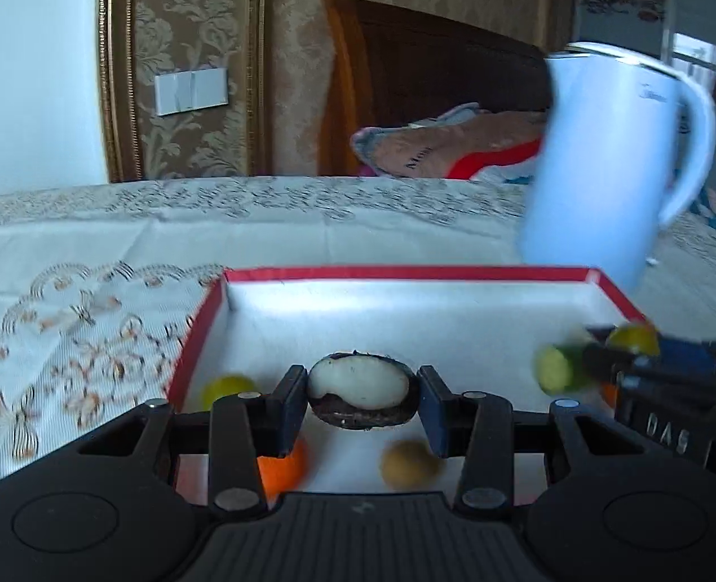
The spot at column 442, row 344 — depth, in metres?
0.289 m
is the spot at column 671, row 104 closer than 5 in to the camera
no
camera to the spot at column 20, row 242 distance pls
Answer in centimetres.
38.6 cm
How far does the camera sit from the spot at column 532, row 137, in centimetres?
140.1 cm
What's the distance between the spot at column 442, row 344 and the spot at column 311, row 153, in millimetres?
1032 mm
